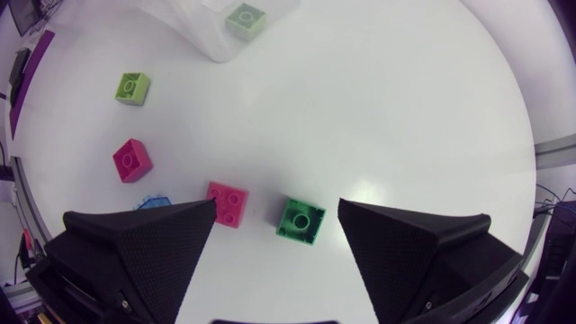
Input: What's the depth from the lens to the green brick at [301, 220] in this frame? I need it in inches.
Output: 6.2 inches
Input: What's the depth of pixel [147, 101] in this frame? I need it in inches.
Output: 7.3 inches
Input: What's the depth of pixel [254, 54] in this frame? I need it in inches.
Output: 7.6 inches
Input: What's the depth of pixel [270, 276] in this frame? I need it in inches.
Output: 6.5 inches
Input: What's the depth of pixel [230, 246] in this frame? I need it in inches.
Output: 6.7 inches
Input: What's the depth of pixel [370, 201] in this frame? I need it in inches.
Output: 7.0 inches
